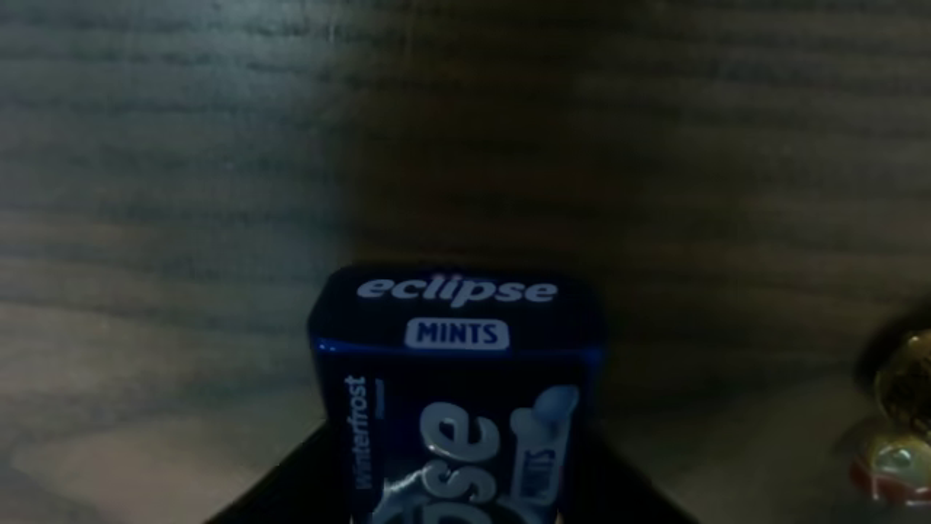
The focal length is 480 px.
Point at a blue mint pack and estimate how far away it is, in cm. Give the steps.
Location: (457, 351)
Opposite edges: (323, 394), (589, 394)
Apparent size = 589 - 323 = 266 px
Real size ≈ 3.5 cm
Depth = focal length × real size / apparent size = 480 × 3.5 / 266 = 6.3 cm
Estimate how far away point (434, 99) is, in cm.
6.6
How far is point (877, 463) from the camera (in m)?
0.090
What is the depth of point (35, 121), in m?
0.068
